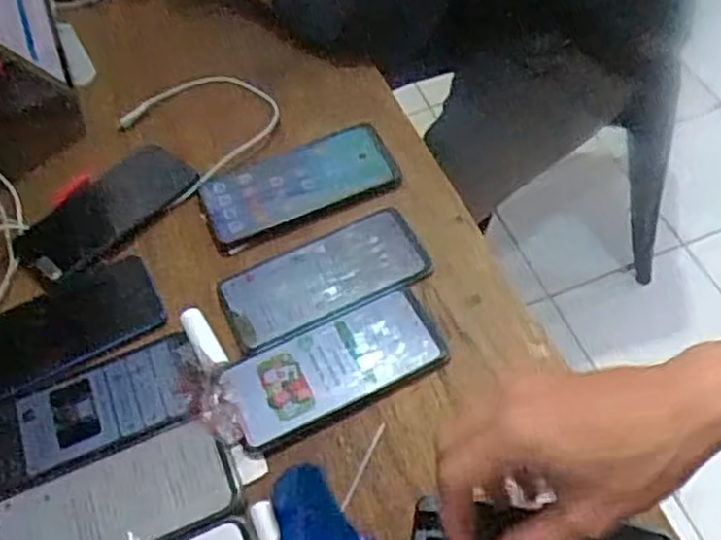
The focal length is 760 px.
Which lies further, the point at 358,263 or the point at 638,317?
the point at 638,317

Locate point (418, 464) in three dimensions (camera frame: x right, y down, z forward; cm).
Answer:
(4.0, 13.4, 52.2)

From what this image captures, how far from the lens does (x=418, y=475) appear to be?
0.518 meters

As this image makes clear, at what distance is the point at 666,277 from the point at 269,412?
108.4 centimetres

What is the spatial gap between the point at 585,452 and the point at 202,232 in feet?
1.305

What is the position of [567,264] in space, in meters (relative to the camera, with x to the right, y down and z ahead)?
(0.419, -0.011, 1.528)

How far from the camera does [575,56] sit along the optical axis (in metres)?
1.082

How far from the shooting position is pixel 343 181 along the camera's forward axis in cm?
66.4

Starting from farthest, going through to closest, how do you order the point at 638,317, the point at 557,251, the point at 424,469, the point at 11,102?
1. the point at 557,251
2. the point at 638,317
3. the point at 11,102
4. the point at 424,469

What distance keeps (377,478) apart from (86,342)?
0.255 meters

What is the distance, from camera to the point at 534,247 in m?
1.508

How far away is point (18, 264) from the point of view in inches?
25.58

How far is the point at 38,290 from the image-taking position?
62.8cm

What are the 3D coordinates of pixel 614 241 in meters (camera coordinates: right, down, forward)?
(0.520, -0.059, 1.547)

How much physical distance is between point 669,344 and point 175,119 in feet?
3.120

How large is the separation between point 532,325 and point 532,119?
634 mm

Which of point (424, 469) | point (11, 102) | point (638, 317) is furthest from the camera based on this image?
point (638, 317)

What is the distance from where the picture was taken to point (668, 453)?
34.4 cm

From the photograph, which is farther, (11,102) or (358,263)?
(11,102)

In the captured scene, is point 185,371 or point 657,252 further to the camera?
point 657,252

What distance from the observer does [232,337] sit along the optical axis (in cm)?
58.7

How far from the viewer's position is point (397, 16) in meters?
0.939

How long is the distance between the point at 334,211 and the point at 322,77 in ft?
0.602
